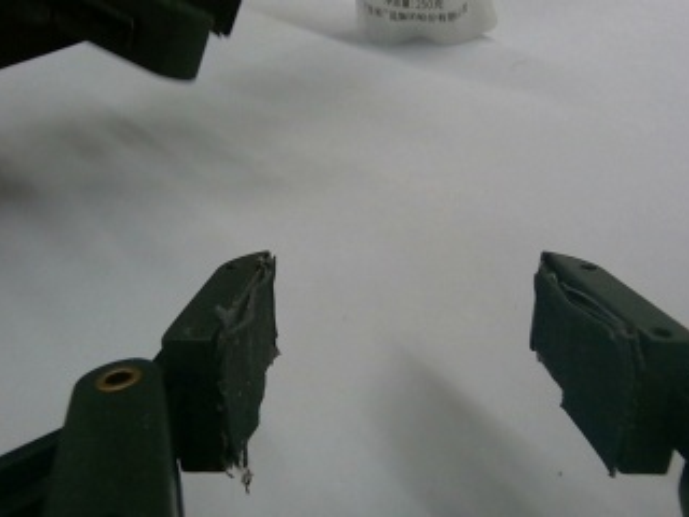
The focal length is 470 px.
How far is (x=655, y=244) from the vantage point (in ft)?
0.546

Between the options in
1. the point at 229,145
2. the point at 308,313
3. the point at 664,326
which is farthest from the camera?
the point at 229,145

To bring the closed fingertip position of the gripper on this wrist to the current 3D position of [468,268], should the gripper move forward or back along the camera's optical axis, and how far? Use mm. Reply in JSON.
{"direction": "forward", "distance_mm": 57}

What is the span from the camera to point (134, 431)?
0.057 meters

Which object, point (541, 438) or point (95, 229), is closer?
point (541, 438)

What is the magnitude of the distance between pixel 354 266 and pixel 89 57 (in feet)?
0.918

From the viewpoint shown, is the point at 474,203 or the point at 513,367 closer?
the point at 513,367

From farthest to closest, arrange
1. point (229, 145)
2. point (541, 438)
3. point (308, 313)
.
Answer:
point (229, 145)
point (308, 313)
point (541, 438)

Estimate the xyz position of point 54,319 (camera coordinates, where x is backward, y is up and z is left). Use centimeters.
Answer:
(-17.4, -2.2, 10.5)

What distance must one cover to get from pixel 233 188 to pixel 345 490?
139mm

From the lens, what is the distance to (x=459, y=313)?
0.513ft

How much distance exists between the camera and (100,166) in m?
0.238

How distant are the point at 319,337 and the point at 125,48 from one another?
14.3cm

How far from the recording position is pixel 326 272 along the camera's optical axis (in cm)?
17.5

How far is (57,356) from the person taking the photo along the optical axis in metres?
0.163

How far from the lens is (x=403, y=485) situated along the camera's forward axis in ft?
0.402

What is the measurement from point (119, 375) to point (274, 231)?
0.127 metres

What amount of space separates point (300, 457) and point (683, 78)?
26.6 cm

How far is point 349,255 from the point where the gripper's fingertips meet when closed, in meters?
0.069

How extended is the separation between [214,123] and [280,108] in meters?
0.037

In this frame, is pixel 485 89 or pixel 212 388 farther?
pixel 485 89

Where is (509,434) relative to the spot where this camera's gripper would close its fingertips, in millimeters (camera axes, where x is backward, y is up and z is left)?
(-16, -42, -32)

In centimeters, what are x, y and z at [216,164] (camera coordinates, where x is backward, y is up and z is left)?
(-22.8, 4.5, 6.1)

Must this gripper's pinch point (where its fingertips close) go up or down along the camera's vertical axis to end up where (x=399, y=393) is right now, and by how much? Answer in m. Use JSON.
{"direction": "down", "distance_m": 0.034}

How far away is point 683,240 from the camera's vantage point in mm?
166

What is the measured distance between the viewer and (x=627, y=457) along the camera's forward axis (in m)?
0.068

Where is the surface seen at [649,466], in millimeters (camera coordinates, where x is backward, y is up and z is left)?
(-68, -31, -46)
